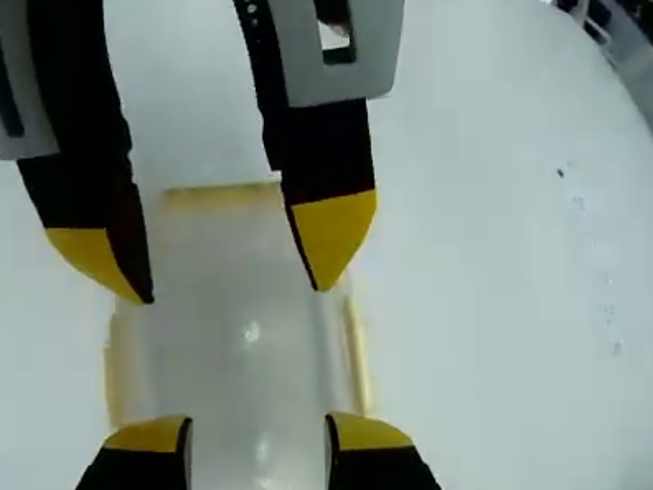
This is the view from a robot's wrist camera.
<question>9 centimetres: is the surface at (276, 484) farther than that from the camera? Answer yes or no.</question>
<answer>yes</answer>
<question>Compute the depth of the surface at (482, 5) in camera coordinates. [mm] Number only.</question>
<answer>455</answer>
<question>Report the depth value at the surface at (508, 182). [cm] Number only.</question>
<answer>30.7</answer>
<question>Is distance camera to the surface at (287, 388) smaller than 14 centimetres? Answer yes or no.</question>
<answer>no</answer>
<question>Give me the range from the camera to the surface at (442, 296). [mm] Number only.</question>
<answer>249</answer>
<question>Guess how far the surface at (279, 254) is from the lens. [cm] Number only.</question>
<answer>23.1</answer>
